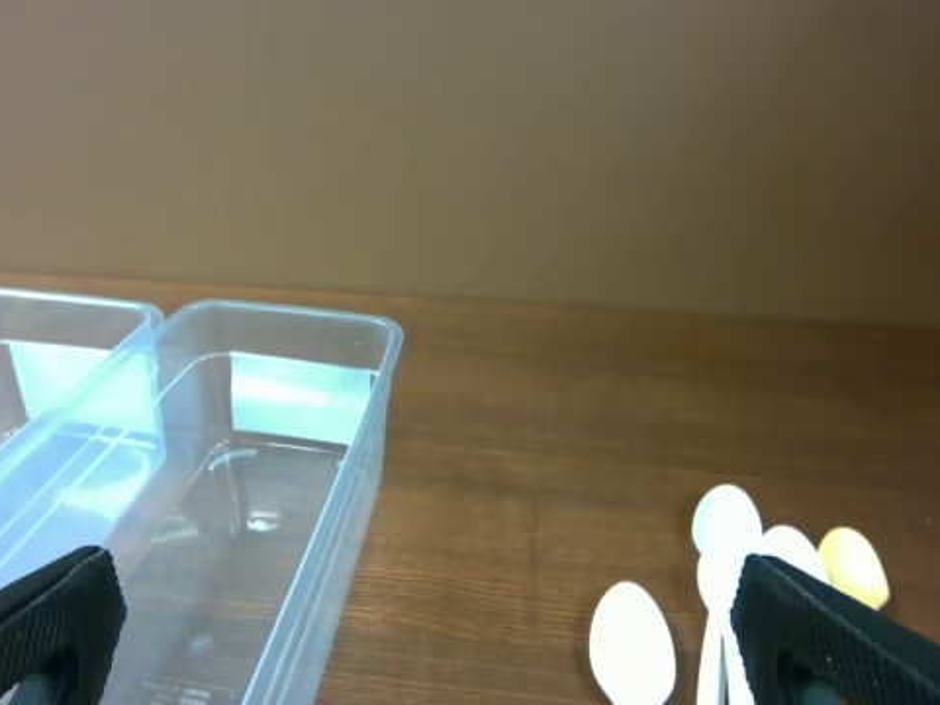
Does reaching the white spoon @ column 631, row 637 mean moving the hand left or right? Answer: right
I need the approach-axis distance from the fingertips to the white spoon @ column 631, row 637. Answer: 13 centimeters
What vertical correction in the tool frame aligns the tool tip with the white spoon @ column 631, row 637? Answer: 17 centimeters down
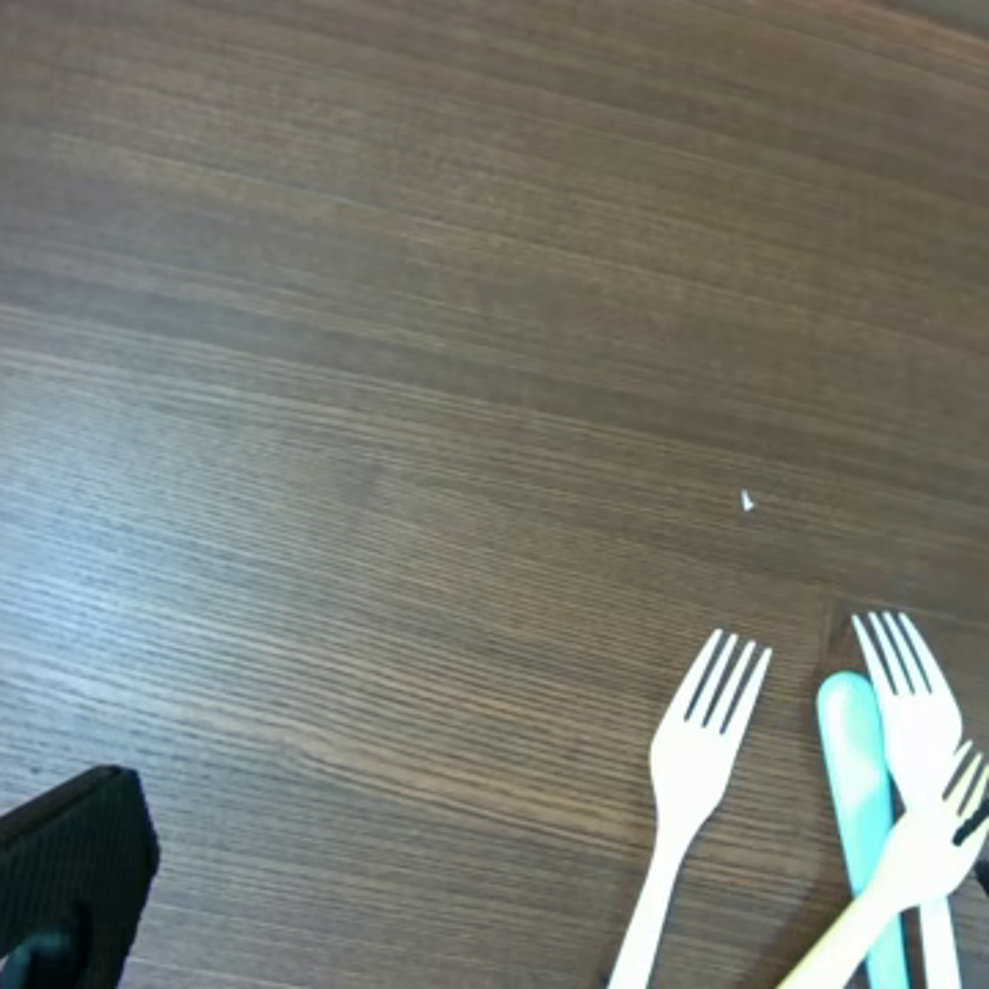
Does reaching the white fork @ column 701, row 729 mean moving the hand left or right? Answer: right
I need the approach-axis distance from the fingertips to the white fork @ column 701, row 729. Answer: 16 centimeters
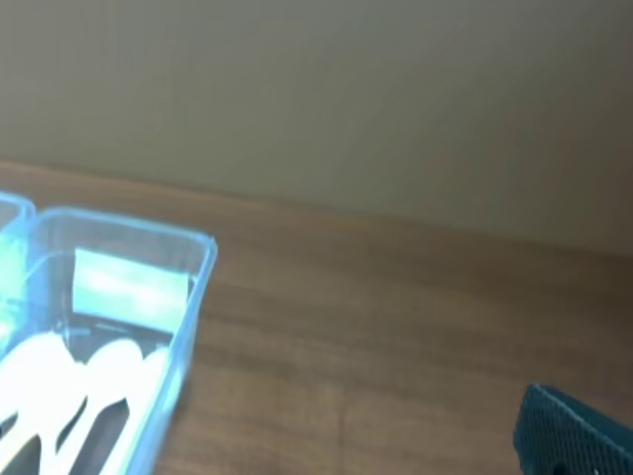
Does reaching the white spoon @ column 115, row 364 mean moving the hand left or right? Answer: left
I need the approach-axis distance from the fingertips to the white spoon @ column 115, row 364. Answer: 24 centimeters
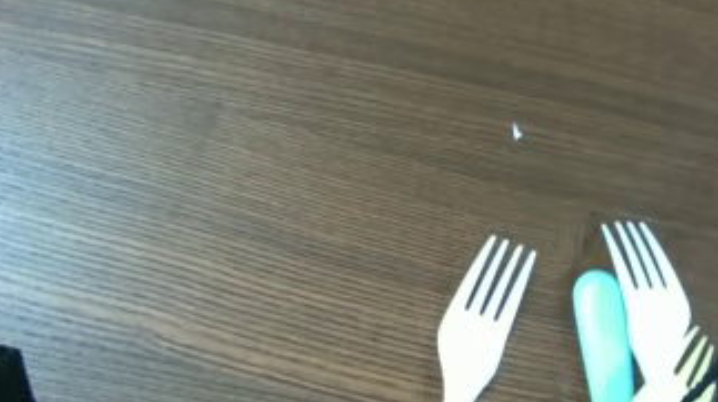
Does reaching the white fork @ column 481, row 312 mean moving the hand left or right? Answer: right
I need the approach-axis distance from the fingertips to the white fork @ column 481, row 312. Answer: 16 centimeters
